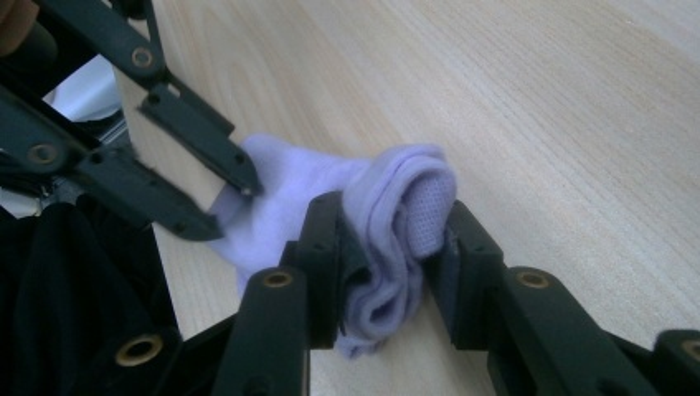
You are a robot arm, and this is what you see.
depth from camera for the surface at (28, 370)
24 cm
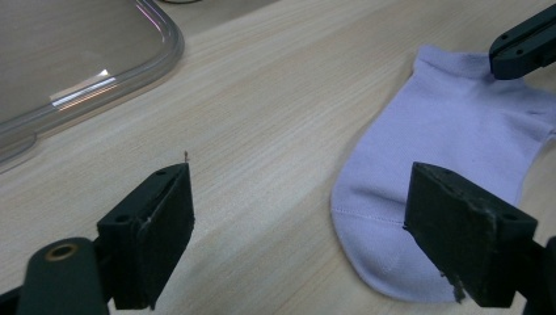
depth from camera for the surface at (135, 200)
7 cm
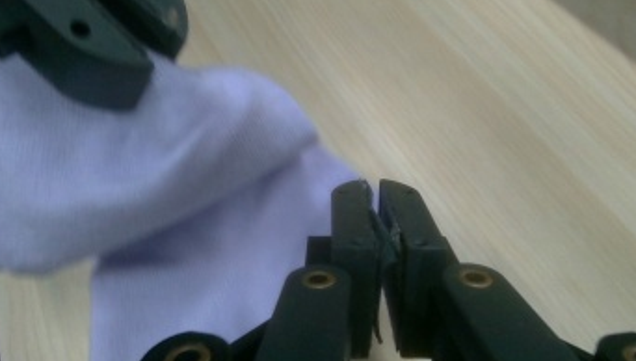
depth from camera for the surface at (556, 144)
14 cm
